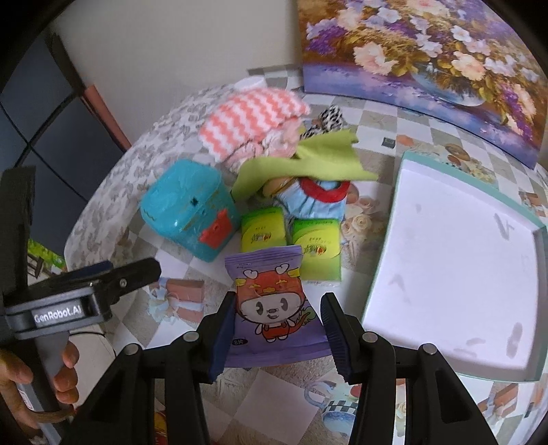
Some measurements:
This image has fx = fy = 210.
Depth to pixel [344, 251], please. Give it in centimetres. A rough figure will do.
21

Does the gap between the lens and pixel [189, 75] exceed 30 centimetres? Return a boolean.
True

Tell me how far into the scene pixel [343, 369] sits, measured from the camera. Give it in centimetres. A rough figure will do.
7

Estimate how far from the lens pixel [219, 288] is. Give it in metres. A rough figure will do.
0.22

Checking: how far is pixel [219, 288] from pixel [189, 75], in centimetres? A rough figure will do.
77

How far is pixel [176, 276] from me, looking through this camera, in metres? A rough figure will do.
0.24

